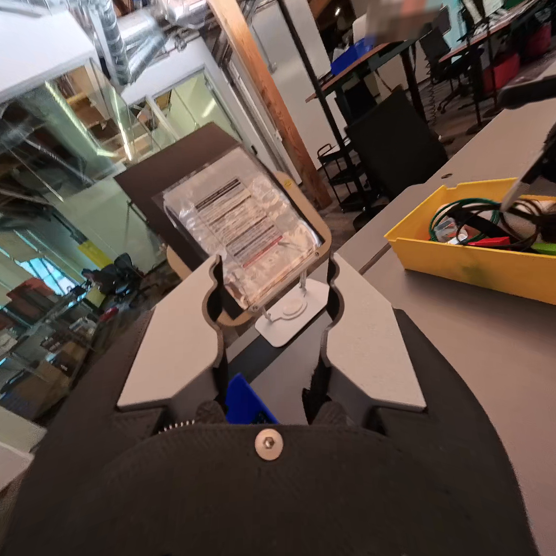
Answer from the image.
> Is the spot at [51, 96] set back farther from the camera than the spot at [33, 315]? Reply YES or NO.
NO
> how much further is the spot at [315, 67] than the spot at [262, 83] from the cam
2.21 m
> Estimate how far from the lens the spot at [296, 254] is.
0.56 m
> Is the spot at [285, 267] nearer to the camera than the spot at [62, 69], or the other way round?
the spot at [285, 267]
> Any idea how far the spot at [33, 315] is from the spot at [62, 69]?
3.22 m
